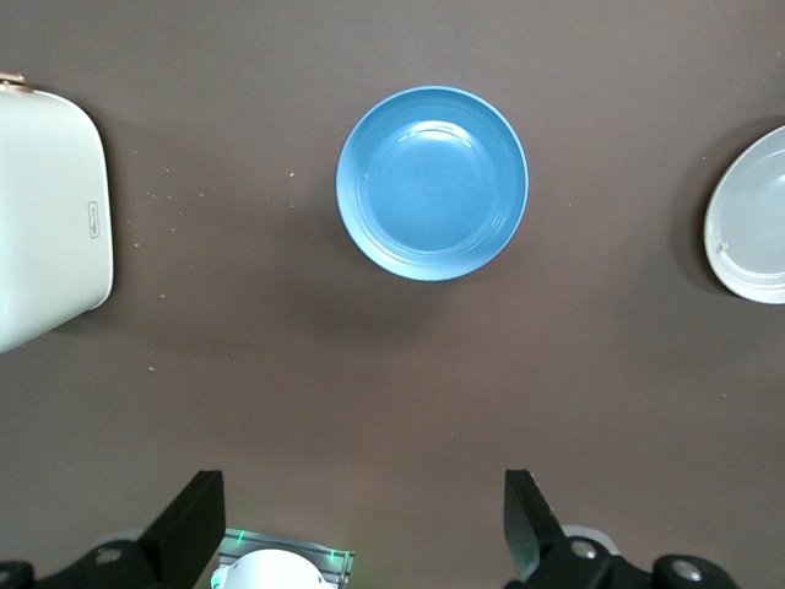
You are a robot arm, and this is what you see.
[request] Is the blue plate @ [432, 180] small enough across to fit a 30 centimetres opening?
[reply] Yes.
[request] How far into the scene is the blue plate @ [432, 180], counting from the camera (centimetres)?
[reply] ~50.8 centimetres.
